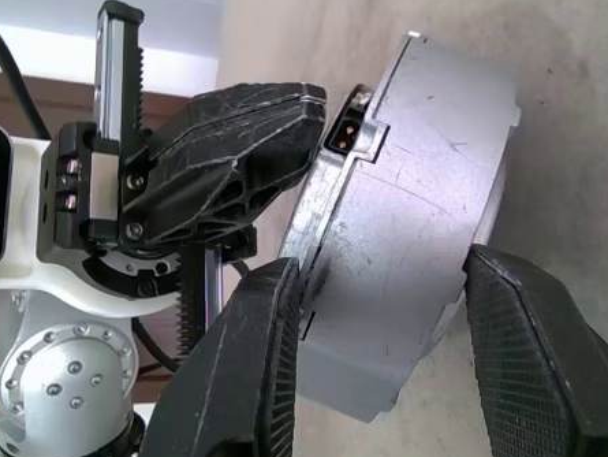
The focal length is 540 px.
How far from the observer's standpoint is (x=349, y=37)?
255 mm

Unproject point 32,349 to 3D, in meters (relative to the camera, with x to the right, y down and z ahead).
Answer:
(-0.114, 0.051, 0.232)

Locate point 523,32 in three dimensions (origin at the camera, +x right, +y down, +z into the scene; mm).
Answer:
(58, -52, 138)

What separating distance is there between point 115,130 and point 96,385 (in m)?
0.14

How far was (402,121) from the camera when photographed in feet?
0.33

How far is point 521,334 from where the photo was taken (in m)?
0.07

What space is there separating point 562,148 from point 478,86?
3.3cm

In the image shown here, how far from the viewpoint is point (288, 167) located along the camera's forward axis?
118mm

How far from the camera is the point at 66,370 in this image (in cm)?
23.9

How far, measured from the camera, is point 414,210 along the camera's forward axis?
96 millimetres

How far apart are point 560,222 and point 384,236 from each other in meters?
0.05

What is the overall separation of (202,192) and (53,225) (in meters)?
0.06

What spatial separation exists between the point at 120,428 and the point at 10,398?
0.171ft

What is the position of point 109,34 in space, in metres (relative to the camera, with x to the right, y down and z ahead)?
(-0.054, -0.054, 0.152)

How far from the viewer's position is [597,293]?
0.359ft

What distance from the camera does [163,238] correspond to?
145mm

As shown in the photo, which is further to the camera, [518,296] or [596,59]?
[596,59]

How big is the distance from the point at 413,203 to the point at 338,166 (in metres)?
0.02

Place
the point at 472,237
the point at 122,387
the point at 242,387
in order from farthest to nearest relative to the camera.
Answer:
1. the point at 122,387
2. the point at 472,237
3. the point at 242,387

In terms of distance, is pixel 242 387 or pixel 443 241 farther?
pixel 443 241

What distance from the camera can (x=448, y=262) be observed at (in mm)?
94

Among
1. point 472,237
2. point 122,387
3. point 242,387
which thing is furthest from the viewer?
point 122,387

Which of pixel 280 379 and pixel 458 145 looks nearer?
pixel 280 379
